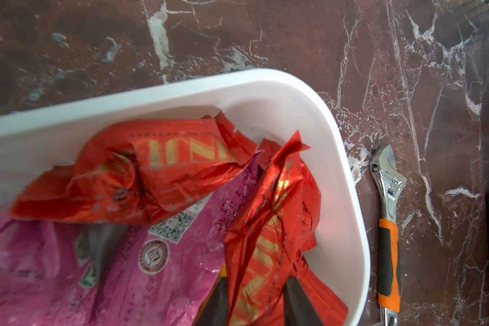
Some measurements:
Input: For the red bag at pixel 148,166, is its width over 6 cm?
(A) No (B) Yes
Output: A
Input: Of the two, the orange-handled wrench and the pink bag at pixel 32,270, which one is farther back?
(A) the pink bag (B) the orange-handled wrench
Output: B
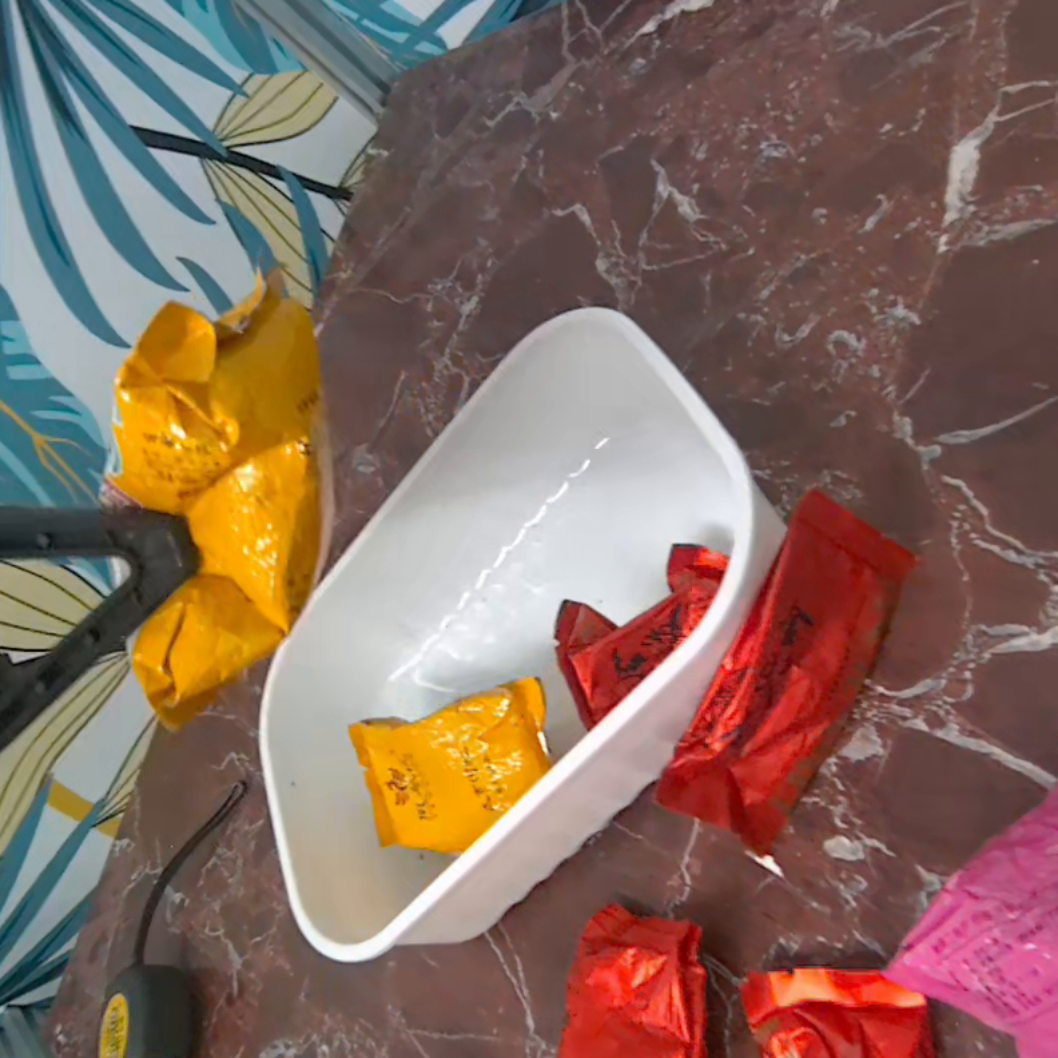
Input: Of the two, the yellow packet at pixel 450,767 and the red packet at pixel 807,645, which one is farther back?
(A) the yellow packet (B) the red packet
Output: A
